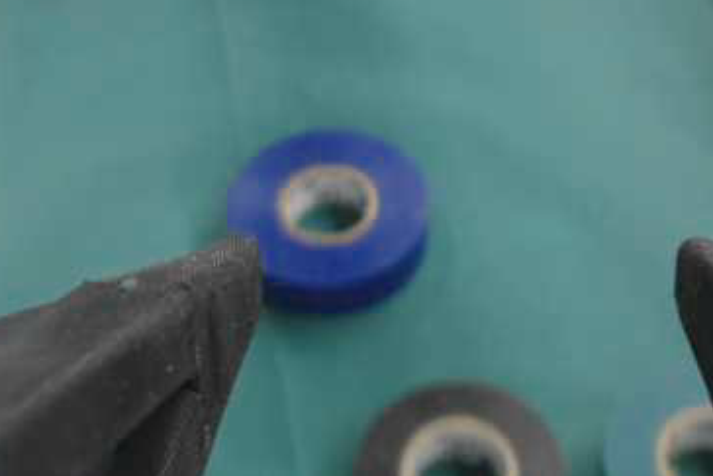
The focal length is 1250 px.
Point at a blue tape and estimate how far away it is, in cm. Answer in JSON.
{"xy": [318, 269], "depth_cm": 44.0}
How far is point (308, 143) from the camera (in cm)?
48.0
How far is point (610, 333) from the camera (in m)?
0.446
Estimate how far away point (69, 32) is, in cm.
54.4
